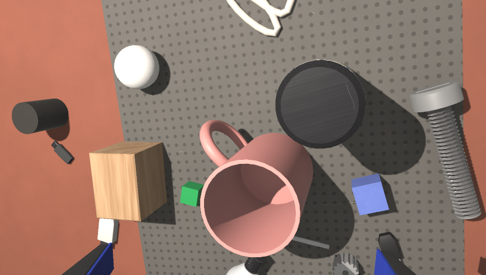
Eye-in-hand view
**Self-check: in my camera frame, up or down to aim at the can at pixel column 320, row 103? Answer in a sentence.**
Judging by the wrist camera, the tool tip reaches alignment with the can at pixel column 320, row 103 by moving up.

**What's the distance from the claw tips to the plug at pixel column 389, row 244, in centimetres? Roughly is fine. Answer in a sentence.**
Right now, the plug at pixel column 389, row 244 is 25 cm from the gripper tips.

**What forward distance along the gripper's pointing direction separates the fingertips from the bolt, in centimetres? Roughly is fine. Answer in a sentence.**
Moving straight along its axis, the tool tip reaches the level of the bolt after 16 cm.

**Is the block at pixel column 191, row 193 to the gripper's left or to its right? Answer in a sentence.**
The block at pixel column 191, row 193 lies to the gripper's left.

